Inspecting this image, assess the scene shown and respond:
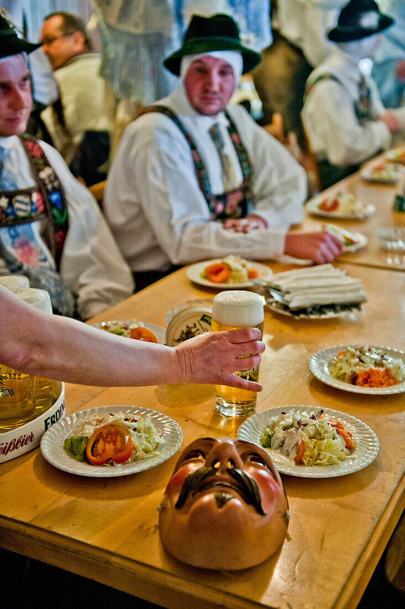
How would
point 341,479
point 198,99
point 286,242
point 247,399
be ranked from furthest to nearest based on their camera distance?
point 198,99
point 286,242
point 247,399
point 341,479

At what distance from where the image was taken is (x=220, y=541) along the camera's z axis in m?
0.85

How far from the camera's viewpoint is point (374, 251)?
2.54 meters

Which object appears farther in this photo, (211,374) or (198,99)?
(198,99)

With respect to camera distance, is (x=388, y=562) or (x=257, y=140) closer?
(x=388, y=562)

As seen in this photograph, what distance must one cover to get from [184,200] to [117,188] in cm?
38

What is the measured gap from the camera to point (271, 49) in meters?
7.04

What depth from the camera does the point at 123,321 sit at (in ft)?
5.68

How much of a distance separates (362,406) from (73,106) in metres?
2.80

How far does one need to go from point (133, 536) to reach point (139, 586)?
0.26ft

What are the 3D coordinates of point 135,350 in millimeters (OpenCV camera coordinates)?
(-124, 86, 1110)

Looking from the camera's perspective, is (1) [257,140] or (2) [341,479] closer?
(2) [341,479]

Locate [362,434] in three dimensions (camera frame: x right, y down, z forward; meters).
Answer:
(0.32, 0.26, 1.20)

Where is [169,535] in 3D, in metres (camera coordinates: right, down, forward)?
(-0.05, 0.34, 0.90)

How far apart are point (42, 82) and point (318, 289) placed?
2.18 m

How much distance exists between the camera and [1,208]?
2.26 meters

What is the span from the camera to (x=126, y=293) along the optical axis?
8.84ft

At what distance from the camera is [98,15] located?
3.49 m

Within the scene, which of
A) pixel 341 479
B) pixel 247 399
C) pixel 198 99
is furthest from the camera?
pixel 198 99

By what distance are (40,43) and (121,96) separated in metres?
1.51

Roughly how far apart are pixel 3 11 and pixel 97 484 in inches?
69.3

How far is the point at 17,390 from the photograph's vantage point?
117 cm

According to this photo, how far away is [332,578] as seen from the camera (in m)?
0.86
